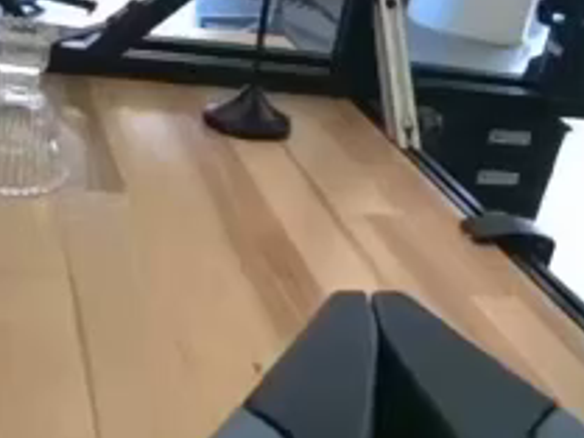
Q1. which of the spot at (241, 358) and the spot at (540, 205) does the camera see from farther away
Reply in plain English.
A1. That's the spot at (540, 205).

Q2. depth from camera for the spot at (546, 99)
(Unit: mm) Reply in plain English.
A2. Roughly 878 mm.

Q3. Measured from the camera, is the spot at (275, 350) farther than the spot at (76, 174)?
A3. Nope.

